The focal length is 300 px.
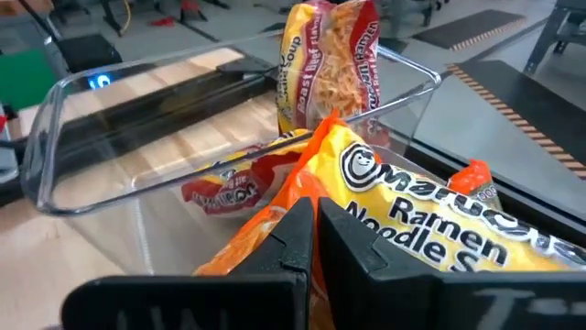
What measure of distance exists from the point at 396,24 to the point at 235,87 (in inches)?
116.69

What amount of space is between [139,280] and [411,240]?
0.278ft

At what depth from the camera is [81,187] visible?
0.895 ft

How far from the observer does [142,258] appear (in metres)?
0.21

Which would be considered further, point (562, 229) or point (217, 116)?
point (217, 116)

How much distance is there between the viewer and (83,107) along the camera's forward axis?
0.38 metres

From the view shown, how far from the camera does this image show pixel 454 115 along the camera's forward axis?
1.83 m

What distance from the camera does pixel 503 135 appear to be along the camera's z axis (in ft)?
5.47

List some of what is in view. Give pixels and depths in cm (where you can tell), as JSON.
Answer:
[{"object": "orange packet", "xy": [413, 220], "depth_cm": 10.2}, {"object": "clear bin", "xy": [119, 137]}, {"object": "red packet", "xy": [326, 60], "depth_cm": 22.9}]

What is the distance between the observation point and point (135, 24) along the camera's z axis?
3.55 metres

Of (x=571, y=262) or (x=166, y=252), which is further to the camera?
(x=166, y=252)

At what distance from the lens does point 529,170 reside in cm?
145.4

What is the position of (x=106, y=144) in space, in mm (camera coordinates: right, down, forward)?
(-191, -21, 306)

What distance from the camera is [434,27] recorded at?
9.877 ft

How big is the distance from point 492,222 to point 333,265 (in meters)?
0.06

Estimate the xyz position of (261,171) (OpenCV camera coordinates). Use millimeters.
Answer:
(-17, 4, 165)

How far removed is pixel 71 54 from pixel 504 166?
2.18m

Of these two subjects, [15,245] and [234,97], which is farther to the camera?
[234,97]
